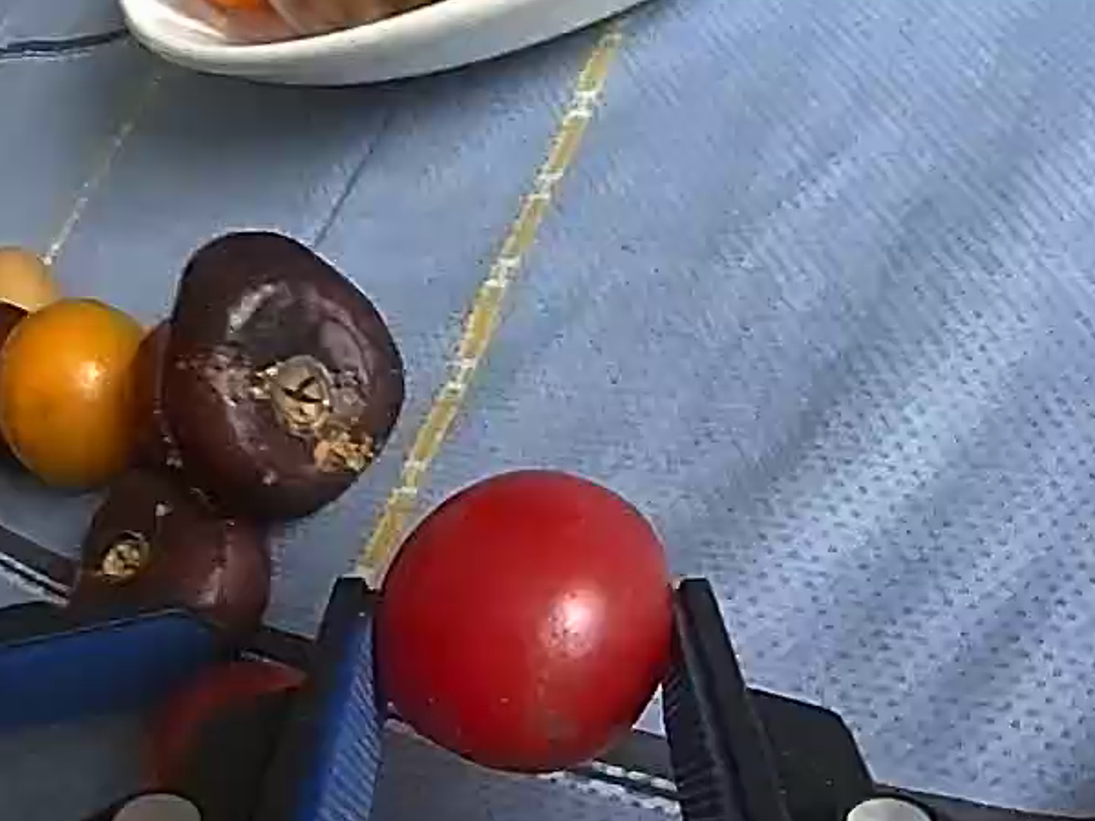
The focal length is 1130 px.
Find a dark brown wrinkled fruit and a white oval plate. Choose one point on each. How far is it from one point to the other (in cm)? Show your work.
Dark brown wrinkled fruit: at (280, 364), depth ≈ 17.8 cm
White oval plate: at (543, 10), depth ≈ 20.0 cm
Gap across the image ≈ 7.7 cm
Depth gap = 20.0 - 17.8 = 2.2 cm
Straight-line distance = sqrt(gap across the image^2 + depth gap^2) = sqrt(7.7^2 + 2.2^2) = 8.0 cm
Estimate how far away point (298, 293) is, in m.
0.181
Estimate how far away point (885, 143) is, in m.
0.183
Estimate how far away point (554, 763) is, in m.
0.110
